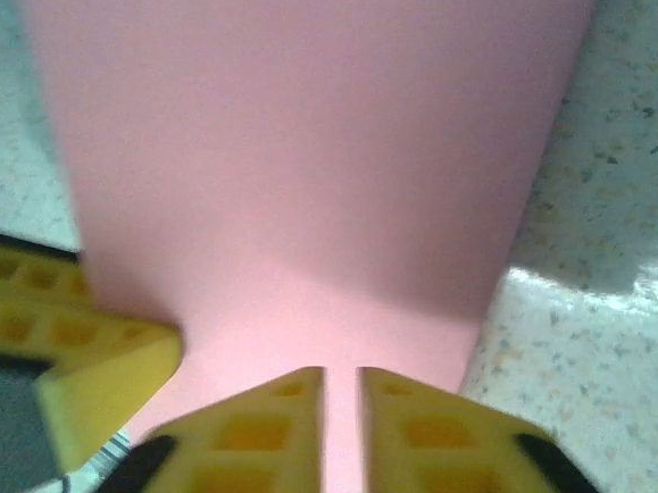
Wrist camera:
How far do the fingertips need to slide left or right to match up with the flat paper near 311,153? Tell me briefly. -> Looks like 7 mm left.
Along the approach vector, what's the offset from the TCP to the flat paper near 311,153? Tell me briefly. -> 25 mm.
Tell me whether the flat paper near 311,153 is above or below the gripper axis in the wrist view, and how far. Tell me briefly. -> Should be 43 mm up.
